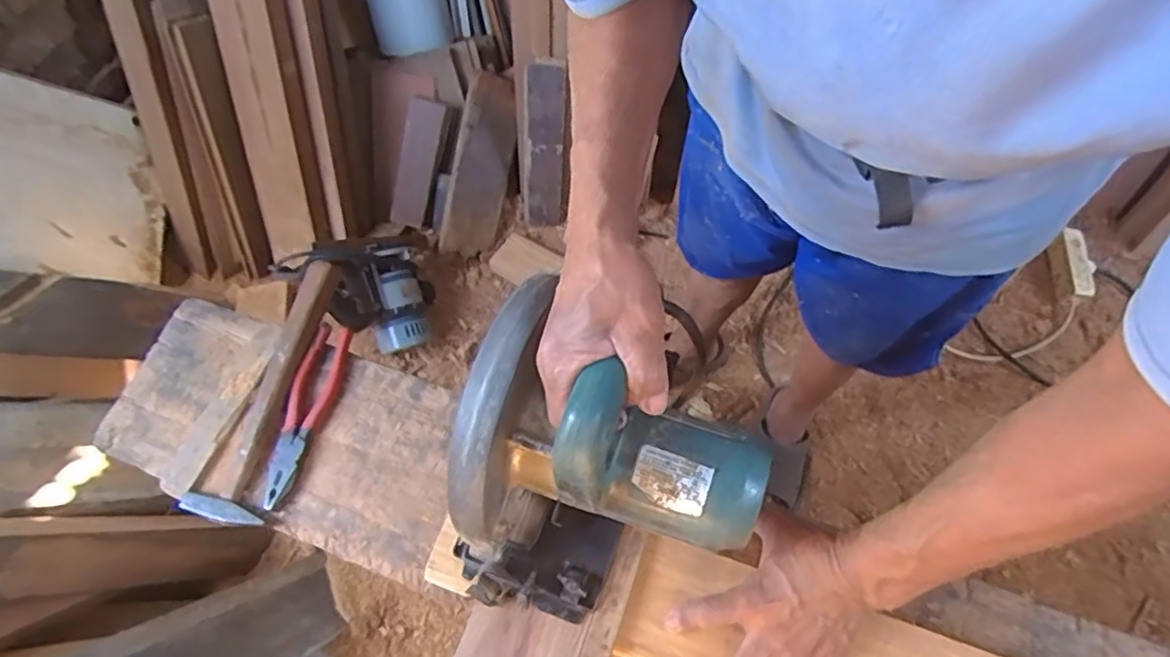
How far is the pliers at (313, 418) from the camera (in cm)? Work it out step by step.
Opposite edges: (349, 329), (261, 508)
Actual size across the line of sight ≈ 20.5 cm
Size in the image = √((349 - 261)² + (508 - 329)²) = 199 px
Focal length ≈ 630 px
Depth = focal length × actual size / size in the image = 630 × 20.5 / 199 = 64.9 cm
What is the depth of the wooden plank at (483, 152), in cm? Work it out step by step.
Opposite edges: (501, 75), (462, 255)
Actual size across the line of sight ≈ 41.3 cm
Size in the image = √((501 - 462)² + (255 - 75)²) = 184 px
Depth = focal length × actual size / size in the image = 630 × 41.3 / 184 = 141.4 cm
